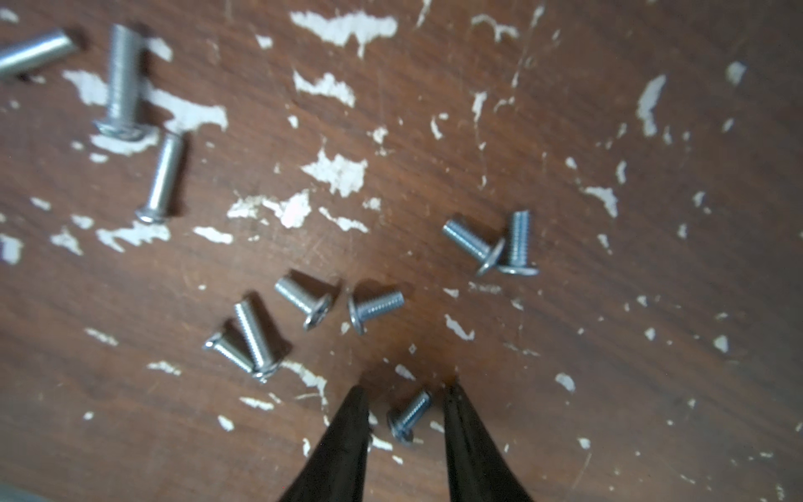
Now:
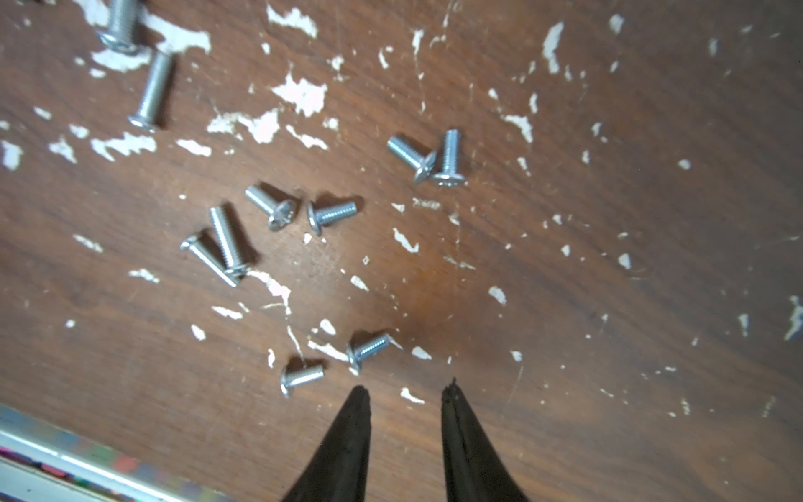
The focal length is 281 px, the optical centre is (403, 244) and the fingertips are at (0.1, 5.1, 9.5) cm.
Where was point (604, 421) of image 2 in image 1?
out of view
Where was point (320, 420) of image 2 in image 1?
out of view
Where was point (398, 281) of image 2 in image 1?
[449, 370]
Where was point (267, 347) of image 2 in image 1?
[301, 436]
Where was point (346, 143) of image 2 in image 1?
[391, 225]
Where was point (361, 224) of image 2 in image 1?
[408, 311]
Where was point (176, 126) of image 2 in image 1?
[192, 212]
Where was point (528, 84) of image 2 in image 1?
[615, 150]
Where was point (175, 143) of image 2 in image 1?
[191, 231]
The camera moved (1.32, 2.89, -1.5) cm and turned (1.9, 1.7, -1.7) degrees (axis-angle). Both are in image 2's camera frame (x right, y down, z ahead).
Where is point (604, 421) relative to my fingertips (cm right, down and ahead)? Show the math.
Same point in image 1: out of view, so can't triangulate
Depth by eye ~ 12.3 cm
Right of the camera ~ 8.8 cm
Down from the camera ~ 7.2 cm
Offset = (right, down, depth) - fingertips = (8.8, 7.2, 12.3) - (0.1, 5.1, 9.5) = (8.7, 2.1, 2.8) cm
Between the fingers? no
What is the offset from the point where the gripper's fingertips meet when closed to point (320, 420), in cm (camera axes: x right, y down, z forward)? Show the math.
Same point in image 1: out of view, so can't triangulate
Depth by eye ~ 12.5 cm
Right of the camera ~ -3.7 cm
Down from the camera ~ 7.3 cm
Offset = (right, down, depth) - fingertips = (-3.7, 7.3, 12.5) - (0.1, 5.1, 9.5) = (-3.8, 2.2, 3.0) cm
Between the fingers? no
